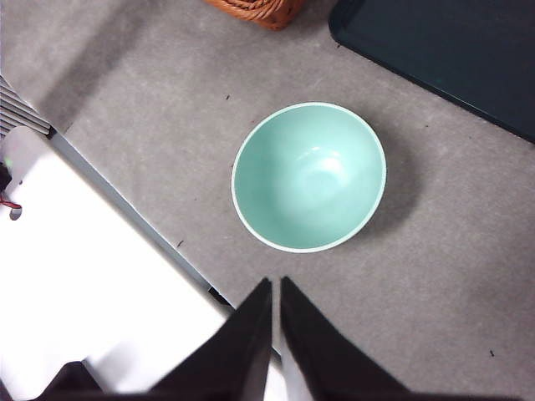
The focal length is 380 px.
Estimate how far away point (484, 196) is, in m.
0.292
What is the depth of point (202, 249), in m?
0.358
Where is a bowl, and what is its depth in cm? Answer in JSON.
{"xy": [309, 169], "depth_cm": 34.2}
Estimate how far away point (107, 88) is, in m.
0.453
